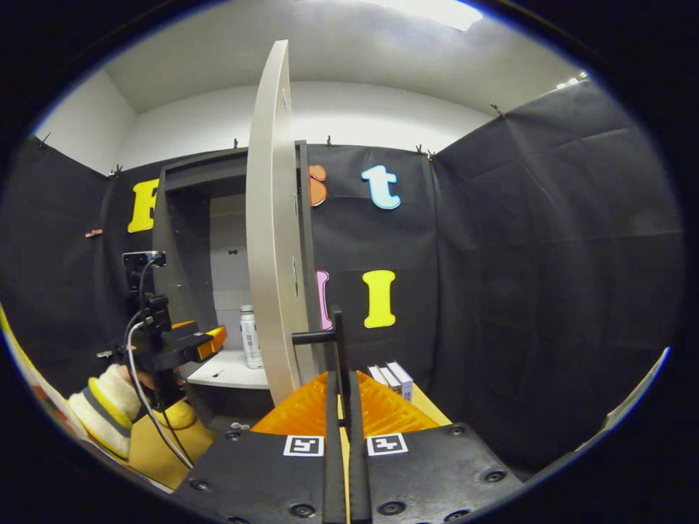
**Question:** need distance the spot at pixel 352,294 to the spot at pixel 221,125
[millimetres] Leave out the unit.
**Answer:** 1319

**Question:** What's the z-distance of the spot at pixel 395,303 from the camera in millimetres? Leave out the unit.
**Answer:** 1039

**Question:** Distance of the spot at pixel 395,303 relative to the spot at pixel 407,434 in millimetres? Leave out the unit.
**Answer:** 1009

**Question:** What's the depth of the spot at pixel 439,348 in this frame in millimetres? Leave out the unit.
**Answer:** 1034

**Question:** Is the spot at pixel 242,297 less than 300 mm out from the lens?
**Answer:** nope

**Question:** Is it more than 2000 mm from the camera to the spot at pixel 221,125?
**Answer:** nope

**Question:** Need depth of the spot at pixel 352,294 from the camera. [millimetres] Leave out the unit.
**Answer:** 1004

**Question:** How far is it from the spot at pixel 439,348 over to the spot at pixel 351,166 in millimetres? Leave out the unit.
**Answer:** 1116

